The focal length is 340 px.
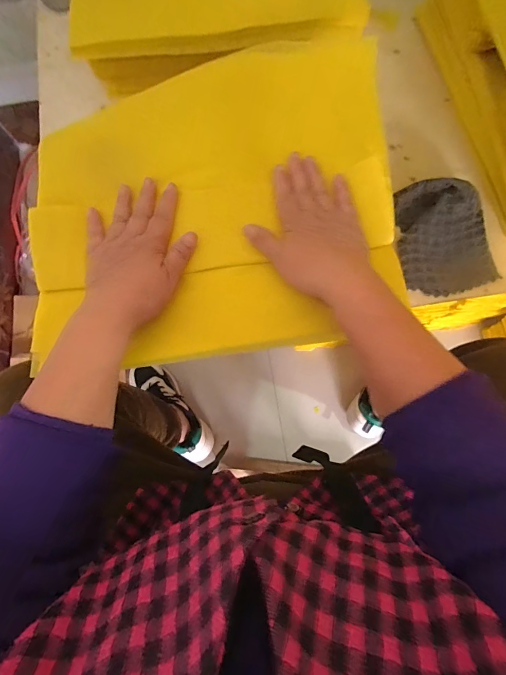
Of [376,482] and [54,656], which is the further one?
[376,482]

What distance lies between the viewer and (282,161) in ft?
1.19

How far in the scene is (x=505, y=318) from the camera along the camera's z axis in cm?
75.6

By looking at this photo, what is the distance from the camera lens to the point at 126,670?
0.16m

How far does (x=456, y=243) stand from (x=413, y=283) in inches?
2.86

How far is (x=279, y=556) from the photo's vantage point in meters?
0.19

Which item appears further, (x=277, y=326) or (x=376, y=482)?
(x=376, y=482)

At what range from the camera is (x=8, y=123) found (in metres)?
0.92

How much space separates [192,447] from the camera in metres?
0.70

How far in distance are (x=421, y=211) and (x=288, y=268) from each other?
0.22m

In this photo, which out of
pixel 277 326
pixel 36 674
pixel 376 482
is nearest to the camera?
pixel 36 674

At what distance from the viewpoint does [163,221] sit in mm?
354

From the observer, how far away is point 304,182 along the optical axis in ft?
1.18

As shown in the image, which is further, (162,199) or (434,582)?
(162,199)

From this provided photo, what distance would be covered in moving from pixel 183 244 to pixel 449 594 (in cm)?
32.2

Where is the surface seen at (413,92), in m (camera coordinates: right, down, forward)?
(0.226, -0.345, 0.484)

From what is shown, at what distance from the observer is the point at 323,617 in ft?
0.57

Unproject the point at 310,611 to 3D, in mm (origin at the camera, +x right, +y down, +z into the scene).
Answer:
(29, 140, 176)

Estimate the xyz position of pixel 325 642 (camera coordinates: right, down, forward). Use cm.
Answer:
(3.5, 14.6, 16.4)

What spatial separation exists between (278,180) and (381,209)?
109 millimetres

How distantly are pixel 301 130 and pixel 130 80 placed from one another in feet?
0.94

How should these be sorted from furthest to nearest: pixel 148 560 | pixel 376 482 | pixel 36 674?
pixel 376 482
pixel 148 560
pixel 36 674

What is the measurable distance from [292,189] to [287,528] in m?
0.31
